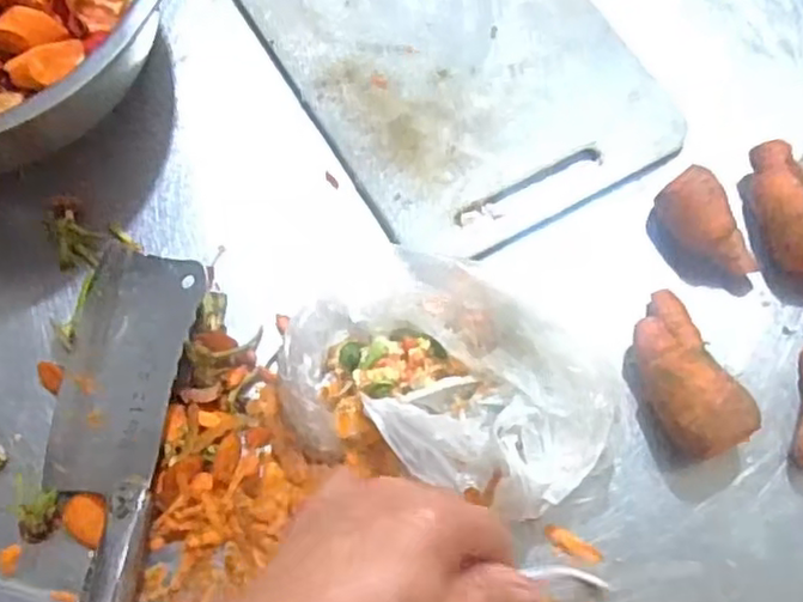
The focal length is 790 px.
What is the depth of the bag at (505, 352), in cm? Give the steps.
Endpoints: (289, 324), (613, 432)
Actual size ≈ 22.6 cm
Apparent size = √((613 - 289)² + (432 - 324)²) = 342 px
Distance from the camera = focal length · actual size / apparent size = 790 · 22.6 / 342 = 52.2 cm
